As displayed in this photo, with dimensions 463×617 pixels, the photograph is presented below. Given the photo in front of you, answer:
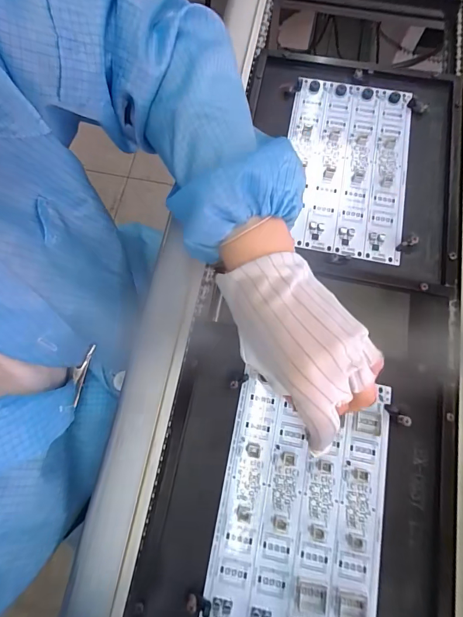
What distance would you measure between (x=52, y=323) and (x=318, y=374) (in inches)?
7.23

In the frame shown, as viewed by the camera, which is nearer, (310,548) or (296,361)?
(296,361)

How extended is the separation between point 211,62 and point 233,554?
0.384 metres

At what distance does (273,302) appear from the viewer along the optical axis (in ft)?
0.789

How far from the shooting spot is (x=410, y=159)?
1.244ft

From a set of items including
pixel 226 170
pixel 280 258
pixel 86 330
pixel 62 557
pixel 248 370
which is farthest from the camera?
pixel 62 557

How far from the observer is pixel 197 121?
251mm

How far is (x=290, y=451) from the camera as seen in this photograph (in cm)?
32.6

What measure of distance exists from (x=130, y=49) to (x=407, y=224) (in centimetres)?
29.6

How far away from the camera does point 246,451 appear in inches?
12.85

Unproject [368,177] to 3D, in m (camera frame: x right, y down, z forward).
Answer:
(0.146, -0.141, 0.374)

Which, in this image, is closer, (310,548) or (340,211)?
(310,548)

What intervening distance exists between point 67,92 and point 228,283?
162 mm

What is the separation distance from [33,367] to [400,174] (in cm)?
38.8

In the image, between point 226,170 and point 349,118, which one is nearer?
point 226,170

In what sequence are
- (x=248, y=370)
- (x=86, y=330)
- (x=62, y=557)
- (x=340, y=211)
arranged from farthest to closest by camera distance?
(x=62, y=557)
(x=340, y=211)
(x=248, y=370)
(x=86, y=330)

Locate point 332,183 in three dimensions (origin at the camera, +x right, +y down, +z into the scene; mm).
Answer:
(108, -135, 374)

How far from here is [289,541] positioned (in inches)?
12.33

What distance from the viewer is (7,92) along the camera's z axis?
18.1cm

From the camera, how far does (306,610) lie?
0.993ft

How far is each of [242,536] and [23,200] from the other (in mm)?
306

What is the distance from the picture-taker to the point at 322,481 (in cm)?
32.1

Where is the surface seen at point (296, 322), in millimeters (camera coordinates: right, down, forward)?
(42, 7, 238)
